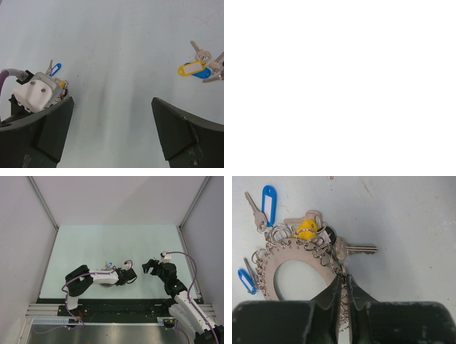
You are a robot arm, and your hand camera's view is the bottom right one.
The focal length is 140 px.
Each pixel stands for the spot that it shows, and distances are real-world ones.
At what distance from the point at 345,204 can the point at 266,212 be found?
0.108 meters

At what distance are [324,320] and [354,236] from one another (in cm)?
10.4

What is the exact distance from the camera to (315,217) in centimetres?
15.0

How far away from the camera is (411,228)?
120 millimetres

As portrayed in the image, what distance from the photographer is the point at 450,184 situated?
0.103m

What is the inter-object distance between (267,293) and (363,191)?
189 mm

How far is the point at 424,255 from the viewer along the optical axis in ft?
0.400

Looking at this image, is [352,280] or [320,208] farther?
[320,208]

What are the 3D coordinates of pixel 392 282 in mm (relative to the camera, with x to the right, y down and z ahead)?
(48, 22, 139)

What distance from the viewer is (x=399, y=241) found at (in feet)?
0.416

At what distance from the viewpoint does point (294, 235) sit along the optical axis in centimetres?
15.9

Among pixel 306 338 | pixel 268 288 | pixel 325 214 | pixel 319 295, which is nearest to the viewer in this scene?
pixel 306 338

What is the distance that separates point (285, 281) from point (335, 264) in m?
0.089

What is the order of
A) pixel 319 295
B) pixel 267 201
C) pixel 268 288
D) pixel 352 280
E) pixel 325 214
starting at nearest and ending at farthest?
pixel 319 295 < pixel 352 280 < pixel 325 214 < pixel 267 201 < pixel 268 288

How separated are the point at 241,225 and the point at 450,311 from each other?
0.912 feet

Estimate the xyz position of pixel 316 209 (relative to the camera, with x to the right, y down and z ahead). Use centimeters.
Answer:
(-3.2, -5.6, 14.9)

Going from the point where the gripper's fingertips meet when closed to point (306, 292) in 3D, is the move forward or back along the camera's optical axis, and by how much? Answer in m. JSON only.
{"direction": "forward", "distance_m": 0.034}

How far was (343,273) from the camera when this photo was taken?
148 mm

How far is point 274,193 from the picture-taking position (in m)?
0.160

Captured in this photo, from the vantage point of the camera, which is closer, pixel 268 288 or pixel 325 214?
pixel 325 214

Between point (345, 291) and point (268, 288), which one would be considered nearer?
point (345, 291)

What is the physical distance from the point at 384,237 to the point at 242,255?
216 mm

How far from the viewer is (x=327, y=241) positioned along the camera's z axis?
14.6 centimetres

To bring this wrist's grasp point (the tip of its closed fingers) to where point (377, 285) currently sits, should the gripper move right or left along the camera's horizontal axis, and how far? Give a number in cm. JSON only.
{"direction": "right", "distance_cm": 3.6}

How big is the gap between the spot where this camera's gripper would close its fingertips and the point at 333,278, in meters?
0.013

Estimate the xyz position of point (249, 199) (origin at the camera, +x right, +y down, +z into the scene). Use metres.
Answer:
(-0.126, -0.081, 0.178)

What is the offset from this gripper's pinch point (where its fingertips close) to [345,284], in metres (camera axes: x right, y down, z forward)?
(0.002, 0.009, 0.001)
